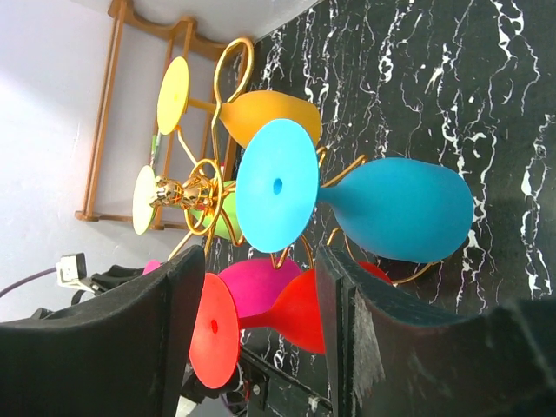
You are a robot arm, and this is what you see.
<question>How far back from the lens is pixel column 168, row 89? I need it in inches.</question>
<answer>Approx. 13.4 in</answer>
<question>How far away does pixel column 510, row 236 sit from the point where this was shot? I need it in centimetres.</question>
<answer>Approx. 36.2 cm</answer>
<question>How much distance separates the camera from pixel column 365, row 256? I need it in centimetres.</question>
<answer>Approx. 48.8 cm</answer>
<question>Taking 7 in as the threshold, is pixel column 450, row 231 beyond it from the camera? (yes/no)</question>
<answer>Yes</answer>
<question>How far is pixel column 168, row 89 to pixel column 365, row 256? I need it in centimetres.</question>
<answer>Approx. 33.3 cm</answer>
